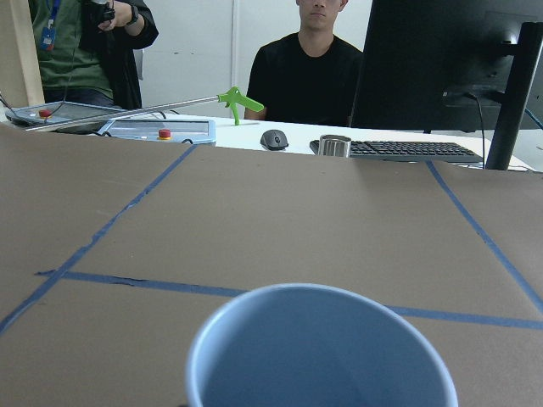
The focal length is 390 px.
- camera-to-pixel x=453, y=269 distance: 371 mm
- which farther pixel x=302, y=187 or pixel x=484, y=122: Pixel x=484, y=122
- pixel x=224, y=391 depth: 147 mm
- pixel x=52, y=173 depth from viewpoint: 532 mm
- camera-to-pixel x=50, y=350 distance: 251 mm
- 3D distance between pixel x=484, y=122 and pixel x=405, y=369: 776 mm
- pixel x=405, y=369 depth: 131 mm
